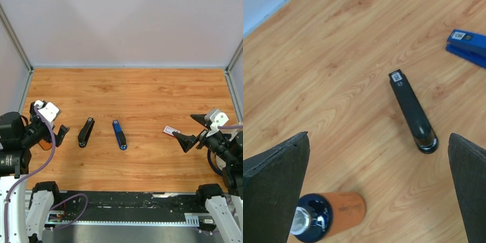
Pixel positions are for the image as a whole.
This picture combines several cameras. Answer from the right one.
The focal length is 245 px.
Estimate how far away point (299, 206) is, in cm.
28.4
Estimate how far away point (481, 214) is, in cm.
10.2
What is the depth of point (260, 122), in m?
0.515
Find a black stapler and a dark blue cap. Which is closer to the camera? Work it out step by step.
Black stapler: pixel (412, 110), depth: about 36.9 cm
Dark blue cap: pixel (318, 211), depth: about 28.2 cm
Depths: 28.2 < 36.9
Closer to the camera: dark blue cap
